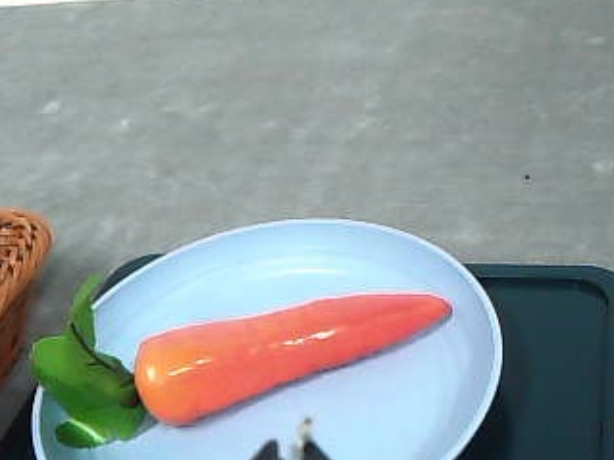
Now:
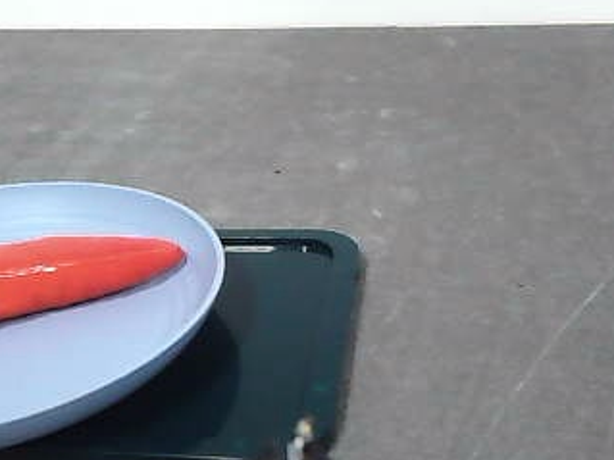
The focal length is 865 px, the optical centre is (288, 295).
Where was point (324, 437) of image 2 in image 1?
out of view
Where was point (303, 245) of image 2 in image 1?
[571, 286]
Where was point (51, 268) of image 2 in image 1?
[324, 334]
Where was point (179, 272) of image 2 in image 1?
[444, 325]
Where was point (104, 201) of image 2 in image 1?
[361, 241]
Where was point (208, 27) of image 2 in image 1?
out of view
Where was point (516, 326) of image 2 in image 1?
out of view
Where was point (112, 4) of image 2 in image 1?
out of view
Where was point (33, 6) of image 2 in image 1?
out of view
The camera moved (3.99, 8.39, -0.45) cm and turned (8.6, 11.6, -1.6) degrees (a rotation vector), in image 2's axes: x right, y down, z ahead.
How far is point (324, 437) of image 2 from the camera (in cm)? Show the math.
Match in image 1: out of view, so can't triangulate
Depth by eye ≈ 30.8 cm
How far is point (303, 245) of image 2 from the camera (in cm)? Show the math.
Match in image 1: (571, 286)
Lens distortion: small
Without the rotation = (571, 286) rotated by (-8.6, -11.6, 1.6) degrees = (387, 420)
Disparity in y = 420 − 245 = 175 px
Pixels from centre = 420 − 295 = 125 px
Depth = (focal length × move down − pixels from centre × move ahead) / disparity = (865 × 8.39 − 125 × (-0.45)) / 175 = (7257.35 − (-56.25)) / 175 = 7313.6 / 175 = 41.8 cm
